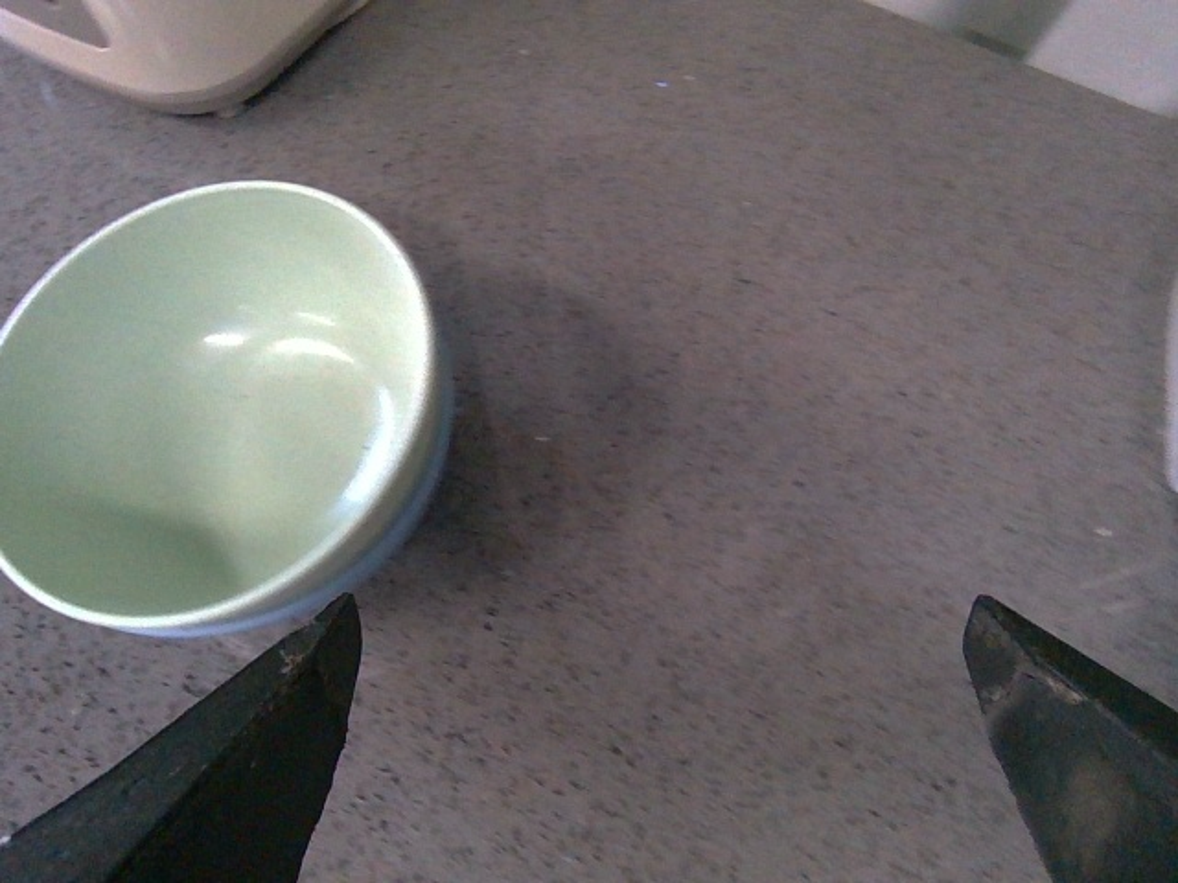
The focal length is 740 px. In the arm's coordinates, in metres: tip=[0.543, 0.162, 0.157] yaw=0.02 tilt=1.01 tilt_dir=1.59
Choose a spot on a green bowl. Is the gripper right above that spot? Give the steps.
Green bowl: at (203, 396)
Spot straight below the gripper: (605, 742)
Offset right in the image ≈ -0.146 m
Offset up in the image ≈ 0.111 m
Image right, in the arm's axes = (cos(yaw), sin(yaw)) = (cos(0.02), sin(0.02)) = (1.000, 0.020)
Image up, in the arm's axes = (-sin(yaw), cos(yaw)) = (-0.020, 1.000)
Move = offset right * image right + offset up * image up = -0.146 * (1.000, 0.020) + 0.111 * (-0.020, 1.000) = (-0.148, 0.108) m
Target = tip + move = (0.543, 0.162) + (-0.148, 0.108) = (0.395, 0.270) m
Length of the move = sqrt((-0.148)^2 + 0.108^2) = 0.183 m
Lined up (within 0.02 m)? 0.183 >= 0.02, so no
